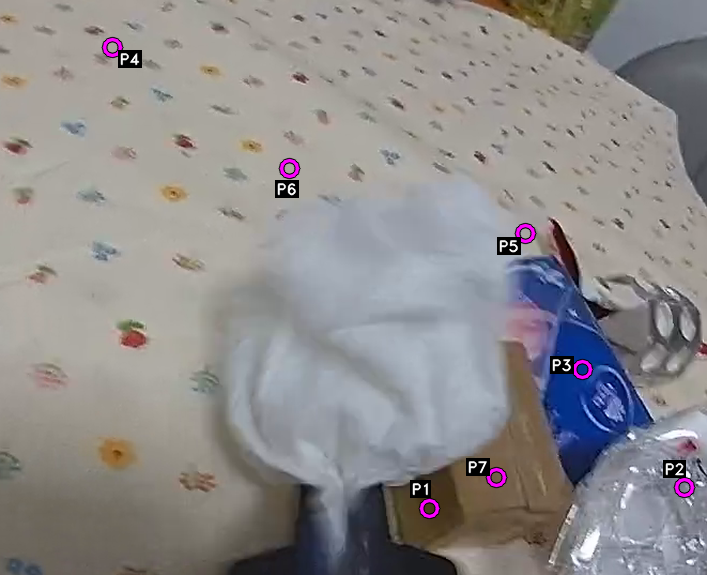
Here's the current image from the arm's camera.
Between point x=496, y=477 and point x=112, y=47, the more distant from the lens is point x=112, y=47.
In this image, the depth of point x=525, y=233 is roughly 10.3 inches.
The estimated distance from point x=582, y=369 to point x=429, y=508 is 2.7 inches.
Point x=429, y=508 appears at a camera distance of 5.4 inches.
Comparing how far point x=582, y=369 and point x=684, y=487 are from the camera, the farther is point x=582, y=369.
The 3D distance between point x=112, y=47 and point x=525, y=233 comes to 7.2 inches.
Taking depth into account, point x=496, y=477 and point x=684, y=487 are 2.1 inches apart.
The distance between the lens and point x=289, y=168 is 8.8 inches.
